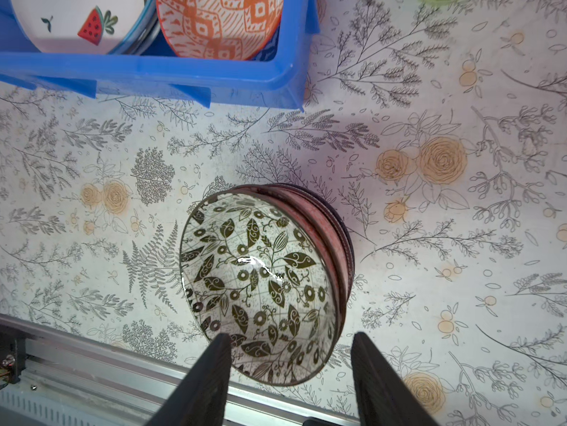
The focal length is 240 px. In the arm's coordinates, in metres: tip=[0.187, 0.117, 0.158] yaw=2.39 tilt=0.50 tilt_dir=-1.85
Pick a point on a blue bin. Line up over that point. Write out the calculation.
Blue bin: pixel (4, 62)
Going straight down, the gripper lands at: (318, 277)
Error right in the image ≈ -0.244 m
Error up in the image ≈ 0.160 m
Image right, in the arm's axes = (cos(yaw), sin(yaw)) = (cos(2.39), sin(2.39)) = (-0.731, 0.683)
Image up, in the arm's axes = (-sin(yaw), cos(yaw)) = (-0.683, -0.731)
Move = error right × image right + error up × image up = -0.244 × (-0.731, 0.683) + 0.160 × (-0.683, -0.731) = (0.069, -0.284) m
Goal = tip + move = (0.187, 0.117) + (0.069, -0.284) = (0.256, -0.167) m
Distance to move = √(0.069² + (-0.284)²) = 0.292 m
Lined up already (within 0.02 m)? 0.292 ≥ 0.02, so no
